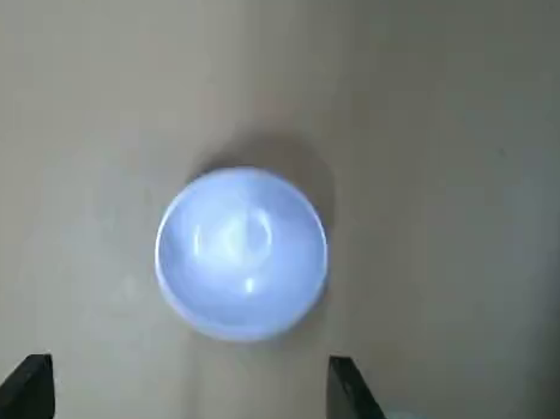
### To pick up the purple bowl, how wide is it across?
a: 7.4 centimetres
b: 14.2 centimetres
b

